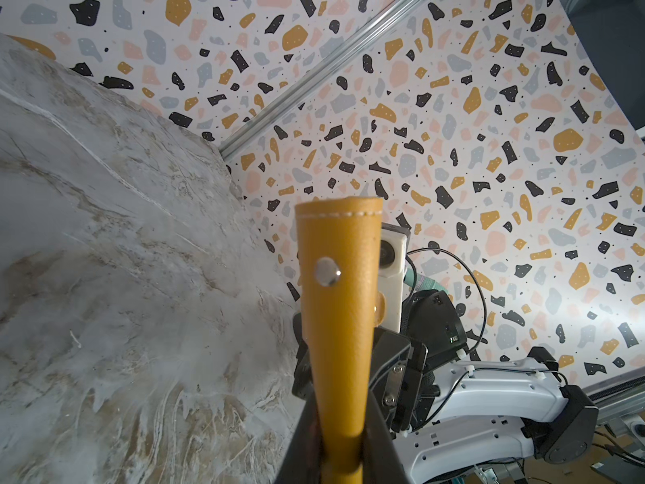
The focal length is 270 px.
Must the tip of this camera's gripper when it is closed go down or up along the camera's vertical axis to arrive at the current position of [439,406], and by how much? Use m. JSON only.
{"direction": "down", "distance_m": 0.125}

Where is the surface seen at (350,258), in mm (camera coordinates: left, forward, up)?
(-7, 64, -4)

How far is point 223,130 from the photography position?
2.587ft

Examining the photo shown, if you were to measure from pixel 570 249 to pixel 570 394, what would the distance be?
1.577 ft

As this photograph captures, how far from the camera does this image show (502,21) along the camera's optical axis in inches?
26.54

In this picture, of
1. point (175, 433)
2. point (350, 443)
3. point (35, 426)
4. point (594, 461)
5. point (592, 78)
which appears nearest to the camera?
point (350, 443)

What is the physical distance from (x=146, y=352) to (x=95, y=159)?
26.8 cm

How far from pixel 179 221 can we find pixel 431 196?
1.950ft

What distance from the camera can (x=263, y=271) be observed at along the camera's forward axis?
0.67m

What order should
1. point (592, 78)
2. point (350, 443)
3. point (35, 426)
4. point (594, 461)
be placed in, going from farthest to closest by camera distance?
point (592, 78)
point (594, 461)
point (35, 426)
point (350, 443)

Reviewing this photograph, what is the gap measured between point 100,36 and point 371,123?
55.9 cm

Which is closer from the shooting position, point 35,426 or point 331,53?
point 35,426

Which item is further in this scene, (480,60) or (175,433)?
(480,60)

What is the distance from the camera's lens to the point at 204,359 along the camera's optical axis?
0.39 meters

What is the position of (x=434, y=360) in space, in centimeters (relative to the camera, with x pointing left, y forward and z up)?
(-12.0, 27.8, -11.9)

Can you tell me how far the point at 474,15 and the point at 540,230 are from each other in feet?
1.74

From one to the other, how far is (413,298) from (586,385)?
2.235ft

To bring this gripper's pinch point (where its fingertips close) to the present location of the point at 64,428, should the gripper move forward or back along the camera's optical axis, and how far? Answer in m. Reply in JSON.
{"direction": "forward", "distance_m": 0.144}

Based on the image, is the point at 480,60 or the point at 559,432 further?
the point at 480,60

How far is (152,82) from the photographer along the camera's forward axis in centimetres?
57.5

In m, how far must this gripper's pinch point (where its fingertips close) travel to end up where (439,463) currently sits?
0.42

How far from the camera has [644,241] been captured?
1.981 ft

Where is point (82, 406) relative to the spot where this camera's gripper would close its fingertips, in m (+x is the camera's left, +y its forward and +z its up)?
(0.220, 0.161, -0.083)

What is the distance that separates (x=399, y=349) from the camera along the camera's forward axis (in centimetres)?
18.5

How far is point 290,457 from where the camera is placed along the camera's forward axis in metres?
0.07

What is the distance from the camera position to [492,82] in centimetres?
68.5

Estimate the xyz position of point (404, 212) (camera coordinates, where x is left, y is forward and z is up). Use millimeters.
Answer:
(-228, 738, 72)
